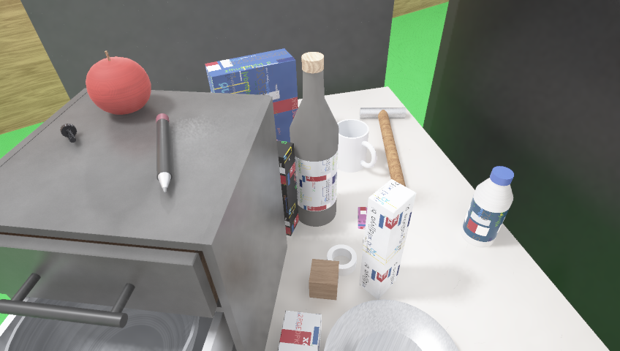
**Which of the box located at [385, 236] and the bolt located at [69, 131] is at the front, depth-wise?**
bolt

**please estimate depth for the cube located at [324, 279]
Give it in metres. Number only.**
0.544

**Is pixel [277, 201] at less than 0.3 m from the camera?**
no

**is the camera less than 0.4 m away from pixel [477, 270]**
no

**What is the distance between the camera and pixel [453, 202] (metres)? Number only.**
0.710

